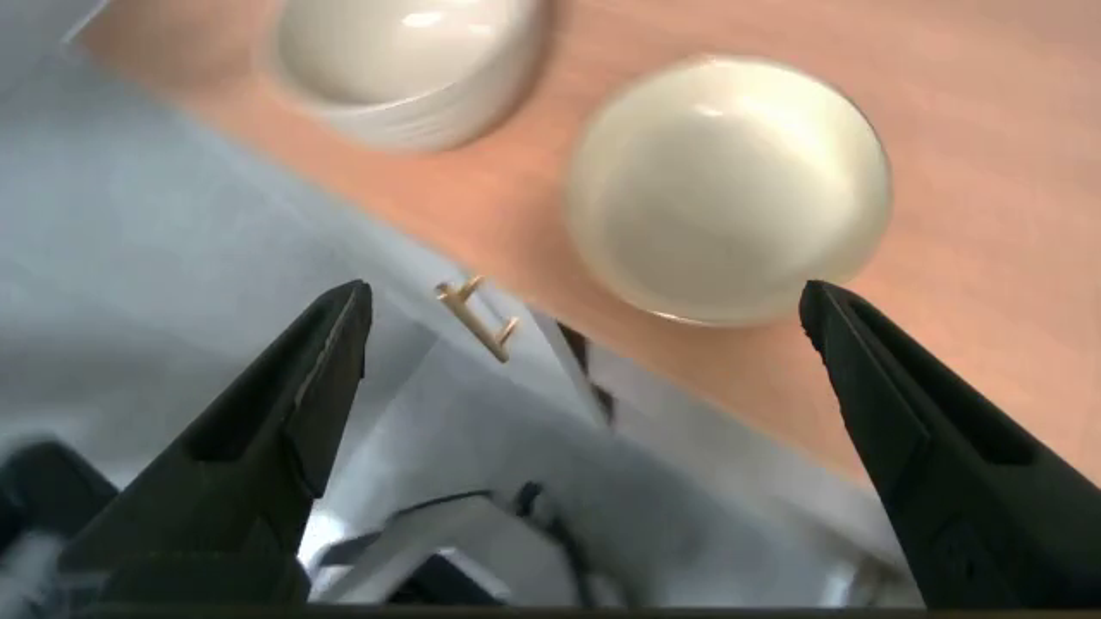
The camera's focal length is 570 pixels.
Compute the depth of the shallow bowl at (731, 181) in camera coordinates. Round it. The camera is 11 in from the shallow bowl at (731, 181).
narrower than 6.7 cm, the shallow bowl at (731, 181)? No.
